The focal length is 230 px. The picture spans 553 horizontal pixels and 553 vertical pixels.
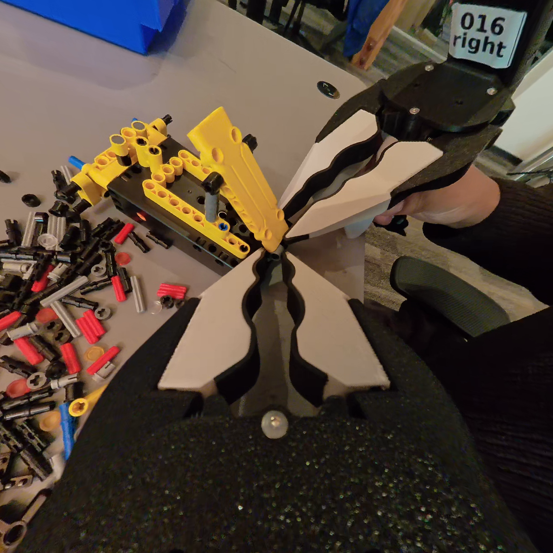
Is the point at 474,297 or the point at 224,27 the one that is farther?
the point at 474,297

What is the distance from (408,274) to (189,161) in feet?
1.109

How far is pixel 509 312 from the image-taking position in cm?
143.1

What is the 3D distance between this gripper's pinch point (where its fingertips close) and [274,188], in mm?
92

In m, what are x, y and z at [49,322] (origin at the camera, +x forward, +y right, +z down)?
(0.122, -0.119, 0.024)

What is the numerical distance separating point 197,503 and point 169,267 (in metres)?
0.138

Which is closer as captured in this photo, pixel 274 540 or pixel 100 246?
pixel 274 540

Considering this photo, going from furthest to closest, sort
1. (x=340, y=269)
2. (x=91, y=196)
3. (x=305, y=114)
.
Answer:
(x=305, y=114) → (x=340, y=269) → (x=91, y=196)

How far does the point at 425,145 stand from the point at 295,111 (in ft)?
0.627

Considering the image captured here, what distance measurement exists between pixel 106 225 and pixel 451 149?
21.5cm

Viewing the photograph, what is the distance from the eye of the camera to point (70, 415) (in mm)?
110

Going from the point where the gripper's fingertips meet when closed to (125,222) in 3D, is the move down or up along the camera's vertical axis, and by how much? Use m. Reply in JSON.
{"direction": "up", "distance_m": 0.022}

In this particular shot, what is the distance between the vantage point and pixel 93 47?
212mm

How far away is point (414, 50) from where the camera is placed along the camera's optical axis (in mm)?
2770

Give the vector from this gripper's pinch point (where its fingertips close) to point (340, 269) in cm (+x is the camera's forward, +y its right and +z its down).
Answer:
(5.1, 5.6, 0.8)

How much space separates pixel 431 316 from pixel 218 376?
1.274 feet

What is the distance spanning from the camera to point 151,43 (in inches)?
9.41

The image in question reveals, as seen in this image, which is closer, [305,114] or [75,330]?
[75,330]

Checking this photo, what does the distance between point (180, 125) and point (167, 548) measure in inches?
10.18

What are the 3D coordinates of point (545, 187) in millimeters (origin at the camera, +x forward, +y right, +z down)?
(227, 263, -87)

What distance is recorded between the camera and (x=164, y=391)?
0.063 metres

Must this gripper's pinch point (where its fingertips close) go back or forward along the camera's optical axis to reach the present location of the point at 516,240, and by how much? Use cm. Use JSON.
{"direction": "forward", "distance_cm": 7.8}

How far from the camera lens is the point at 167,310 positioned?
0.146 meters

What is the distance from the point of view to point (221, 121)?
10.3cm

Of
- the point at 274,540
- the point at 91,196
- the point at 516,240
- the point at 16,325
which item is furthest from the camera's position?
the point at 516,240

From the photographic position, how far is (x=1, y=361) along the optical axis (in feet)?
0.363

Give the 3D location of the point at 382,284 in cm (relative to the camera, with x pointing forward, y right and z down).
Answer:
(119.7, 54.6, 4.2)
